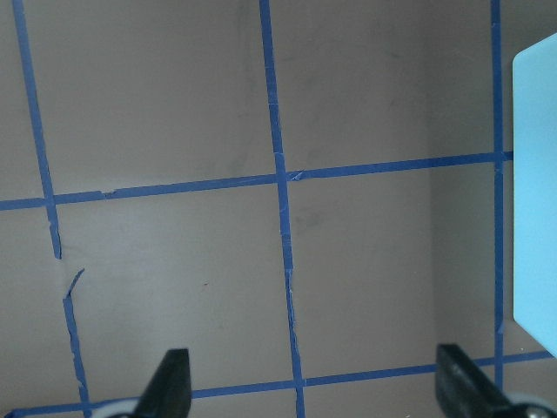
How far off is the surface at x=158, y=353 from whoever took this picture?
In this image, the depth of the surface at x=158, y=353 is roughly 46.0 cm.

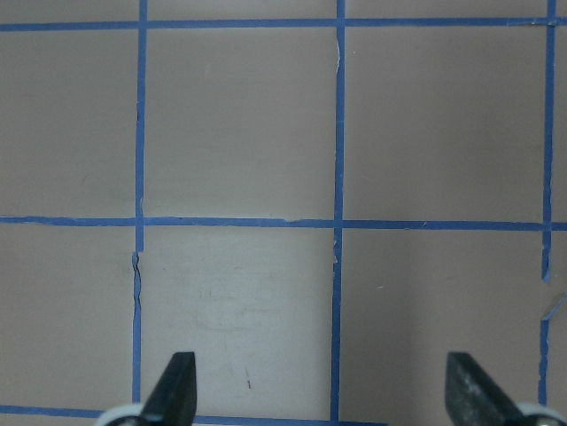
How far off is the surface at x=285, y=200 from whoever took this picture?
In this image, the depth of the surface at x=285, y=200 is roughly 49.4 cm.

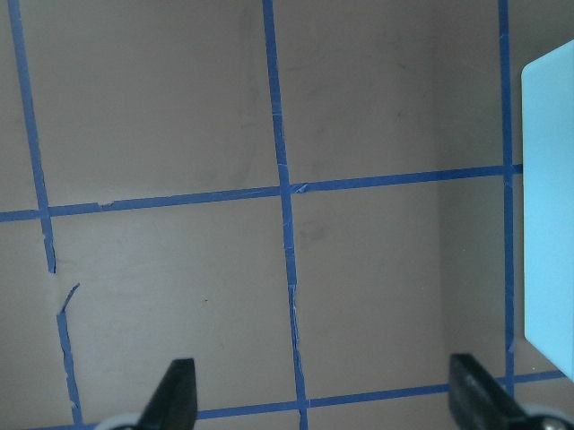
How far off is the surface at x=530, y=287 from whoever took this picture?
In this image, the depth of the surface at x=530, y=287 is roughly 44.9 cm.

